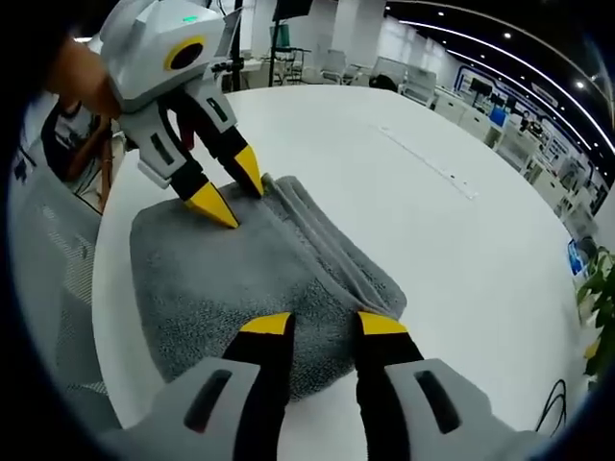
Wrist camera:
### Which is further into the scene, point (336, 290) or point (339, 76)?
The farther one is point (339, 76).

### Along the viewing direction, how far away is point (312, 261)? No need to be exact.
It's 16 centimeters away.

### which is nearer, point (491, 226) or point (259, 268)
Point (259, 268) is closest.

